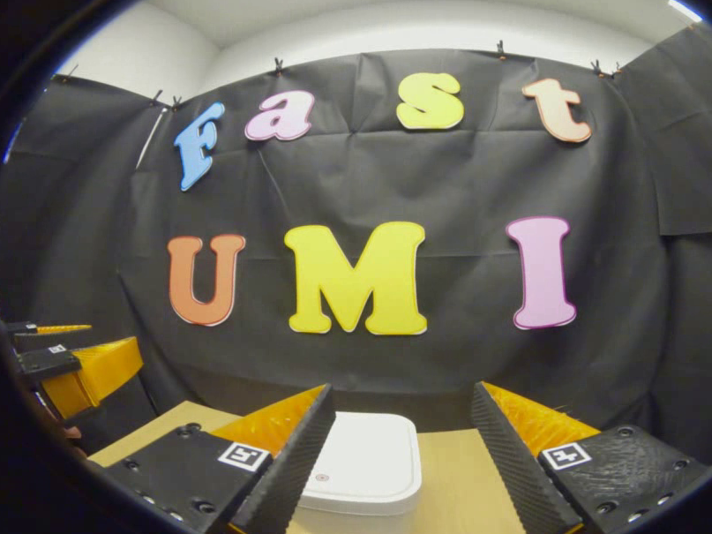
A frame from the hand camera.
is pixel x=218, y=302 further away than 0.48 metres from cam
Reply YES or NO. YES
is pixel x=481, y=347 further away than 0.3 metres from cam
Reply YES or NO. YES
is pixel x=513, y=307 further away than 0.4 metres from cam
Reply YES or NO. YES
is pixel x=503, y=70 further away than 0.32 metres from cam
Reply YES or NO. YES
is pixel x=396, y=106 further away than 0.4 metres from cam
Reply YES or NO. YES
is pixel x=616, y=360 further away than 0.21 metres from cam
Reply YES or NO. YES
